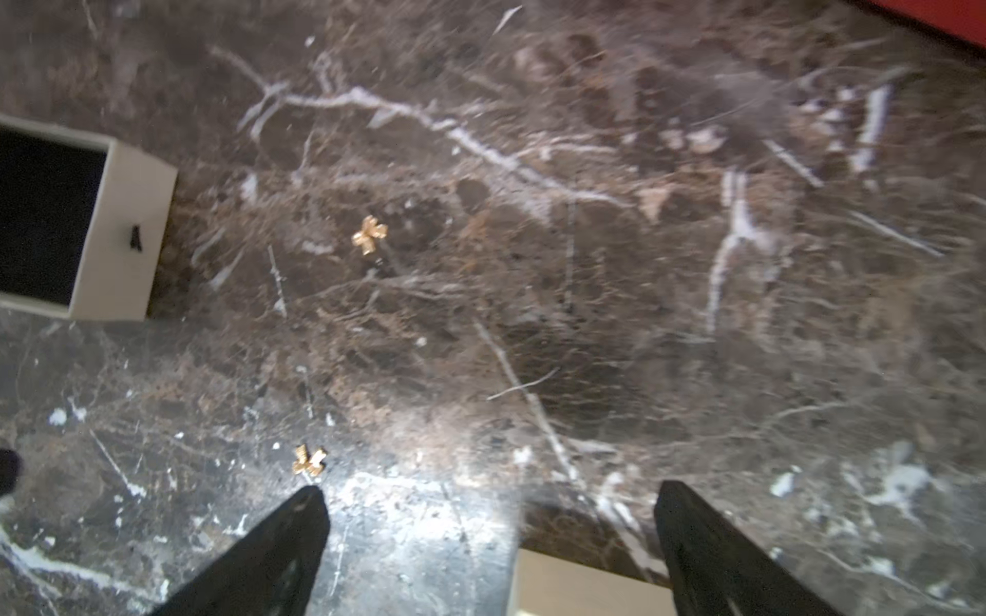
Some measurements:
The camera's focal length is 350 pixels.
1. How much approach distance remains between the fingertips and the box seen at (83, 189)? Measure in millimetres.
That'd be 93mm.
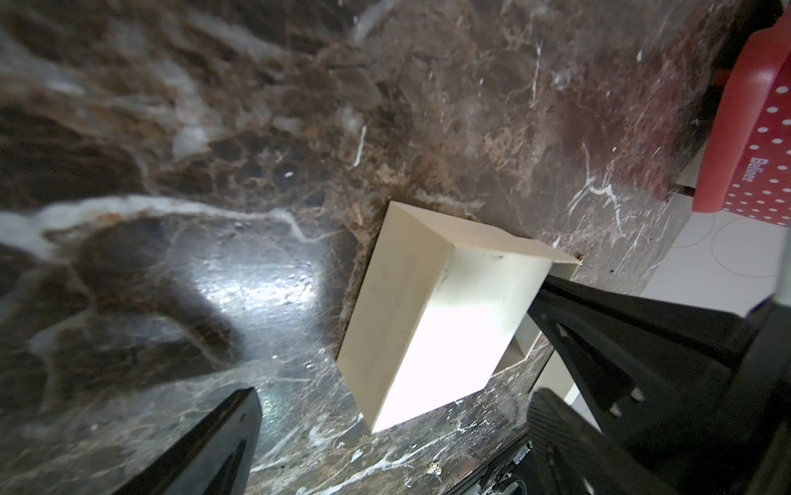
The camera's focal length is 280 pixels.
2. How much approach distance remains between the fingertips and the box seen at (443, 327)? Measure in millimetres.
That'd be 16mm.
